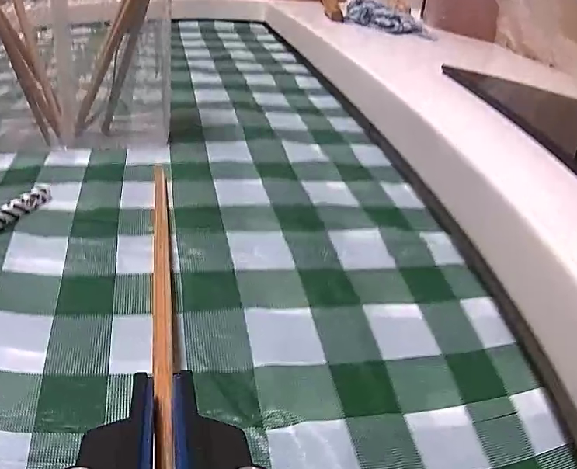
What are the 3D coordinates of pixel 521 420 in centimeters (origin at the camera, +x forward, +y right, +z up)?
(18.0, 10.7, -7.5)

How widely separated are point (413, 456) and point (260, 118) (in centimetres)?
30.7

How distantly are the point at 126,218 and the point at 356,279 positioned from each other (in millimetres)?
129

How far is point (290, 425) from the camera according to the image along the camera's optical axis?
0.164 meters

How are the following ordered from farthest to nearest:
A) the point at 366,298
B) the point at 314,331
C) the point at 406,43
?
the point at 406,43 → the point at 366,298 → the point at 314,331

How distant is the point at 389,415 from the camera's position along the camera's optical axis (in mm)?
175

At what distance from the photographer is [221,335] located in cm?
19.5

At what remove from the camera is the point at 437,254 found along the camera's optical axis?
268mm

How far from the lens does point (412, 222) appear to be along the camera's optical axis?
0.963 feet

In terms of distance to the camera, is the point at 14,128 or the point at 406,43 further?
the point at 406,43

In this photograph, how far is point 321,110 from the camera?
1.449ft

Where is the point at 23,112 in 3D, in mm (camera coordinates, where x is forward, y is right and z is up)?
(297, -185, 92)

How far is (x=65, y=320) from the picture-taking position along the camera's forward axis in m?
0.186

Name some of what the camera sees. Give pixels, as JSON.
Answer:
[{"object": "single wooden chopstick", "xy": [160, 269]}]

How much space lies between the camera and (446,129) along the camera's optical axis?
28.8cm

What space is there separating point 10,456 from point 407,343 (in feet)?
0.555

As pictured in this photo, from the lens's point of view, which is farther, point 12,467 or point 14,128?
point 14,128

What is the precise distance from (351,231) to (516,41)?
687 mm
